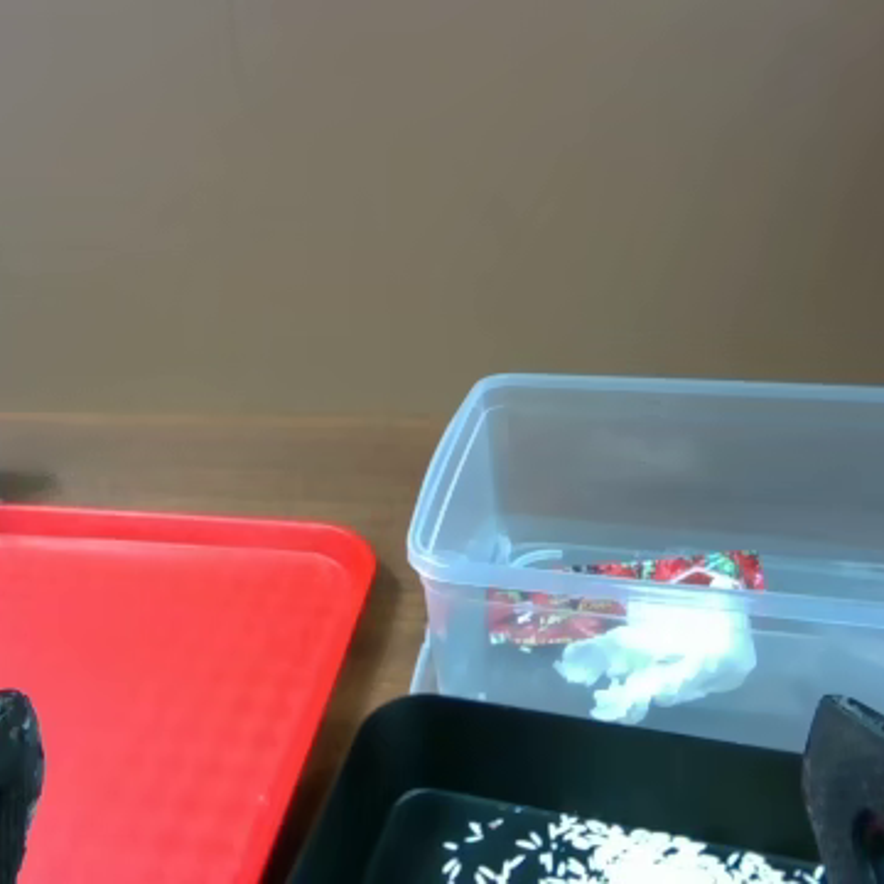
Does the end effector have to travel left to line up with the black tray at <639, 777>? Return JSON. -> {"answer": false}
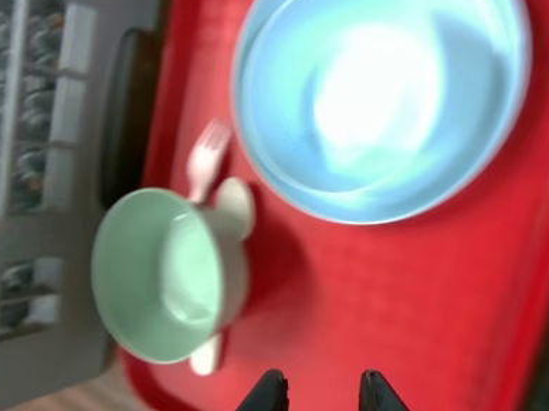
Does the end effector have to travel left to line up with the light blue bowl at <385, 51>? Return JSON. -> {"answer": false}
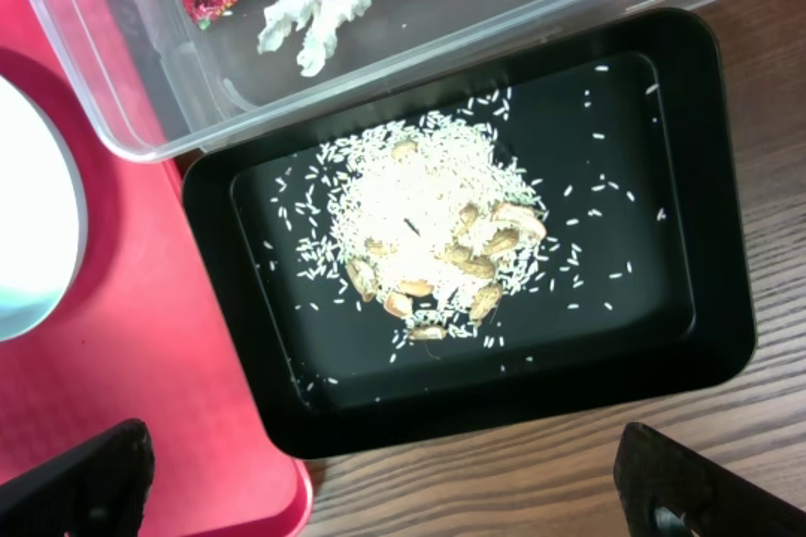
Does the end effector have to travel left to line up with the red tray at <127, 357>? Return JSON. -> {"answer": true}
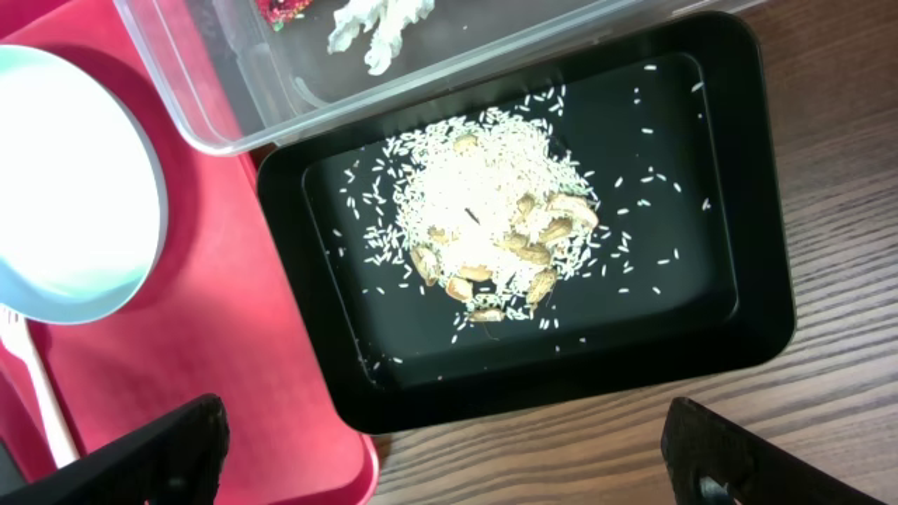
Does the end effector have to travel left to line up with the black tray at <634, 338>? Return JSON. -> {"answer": false}
